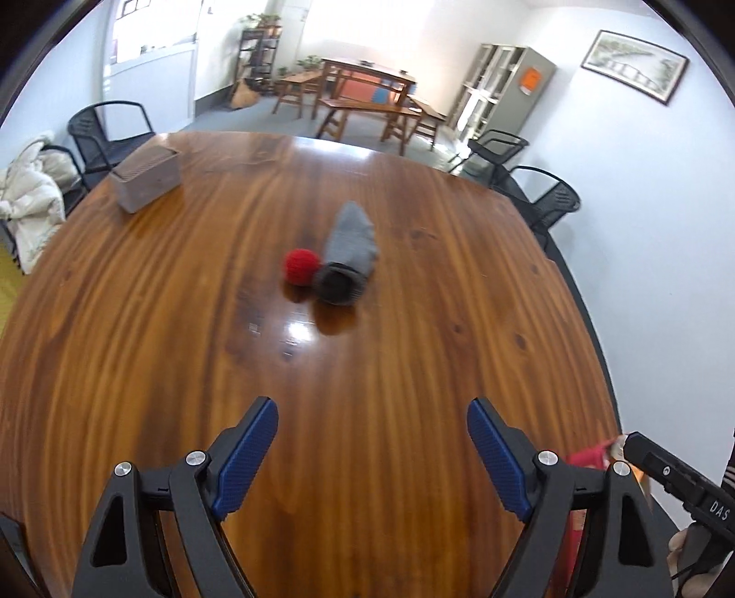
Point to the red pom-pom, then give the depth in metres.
(301, 267), 0.280 meters
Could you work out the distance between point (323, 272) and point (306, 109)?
Approximately 3.400 meters
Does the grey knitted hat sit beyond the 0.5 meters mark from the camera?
No
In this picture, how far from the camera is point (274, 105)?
Approximately 2.454 meters
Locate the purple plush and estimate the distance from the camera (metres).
This photo doesn't show any purple plush.
